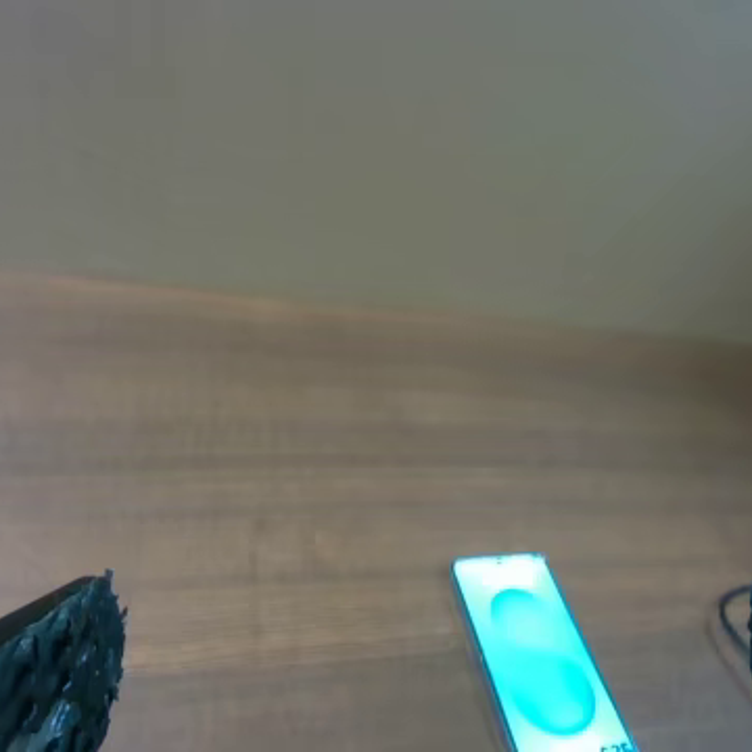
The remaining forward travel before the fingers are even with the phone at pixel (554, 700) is 18.7cm.
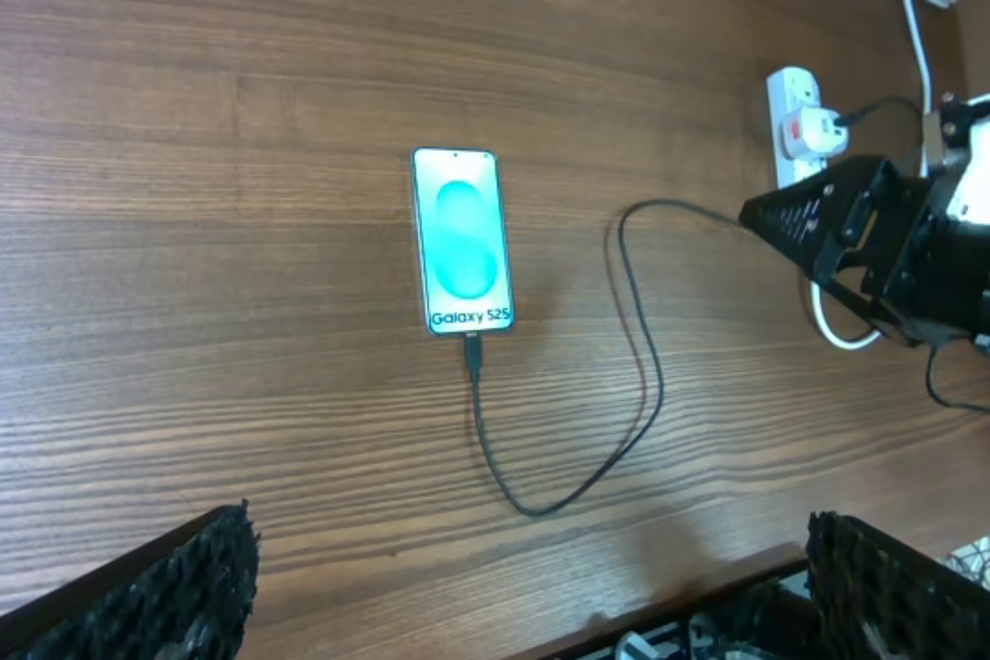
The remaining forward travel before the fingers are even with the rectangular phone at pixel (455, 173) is 40.4cm.
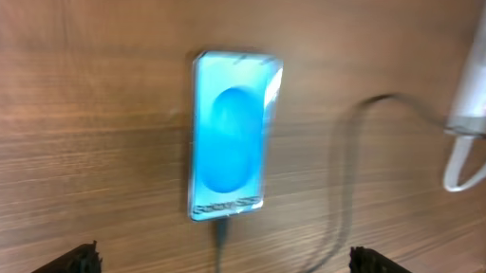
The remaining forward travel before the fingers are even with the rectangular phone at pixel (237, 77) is 17.8cm.
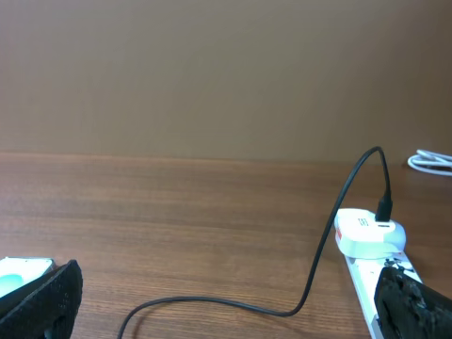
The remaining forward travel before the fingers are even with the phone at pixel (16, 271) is 18.7cm.
